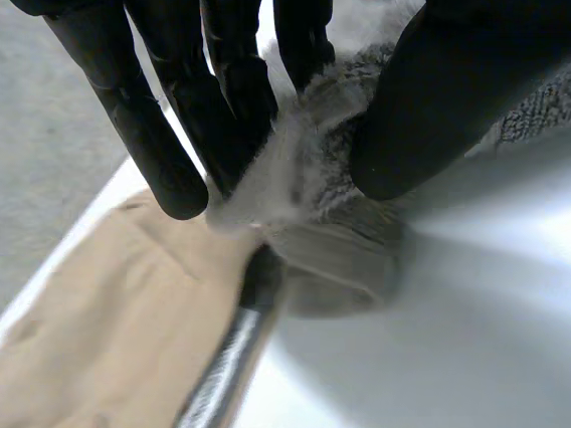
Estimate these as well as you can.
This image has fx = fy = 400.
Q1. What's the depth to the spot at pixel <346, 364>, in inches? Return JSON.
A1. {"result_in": 5.9}

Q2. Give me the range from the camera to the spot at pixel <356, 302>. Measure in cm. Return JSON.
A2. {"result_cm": 16.4}

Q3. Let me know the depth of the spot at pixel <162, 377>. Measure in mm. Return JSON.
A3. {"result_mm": 197}

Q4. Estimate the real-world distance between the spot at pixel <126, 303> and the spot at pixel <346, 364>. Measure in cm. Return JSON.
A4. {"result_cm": 15.4}

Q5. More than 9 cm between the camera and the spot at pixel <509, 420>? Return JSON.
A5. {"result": true}

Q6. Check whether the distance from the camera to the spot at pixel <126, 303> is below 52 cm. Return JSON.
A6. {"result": true}

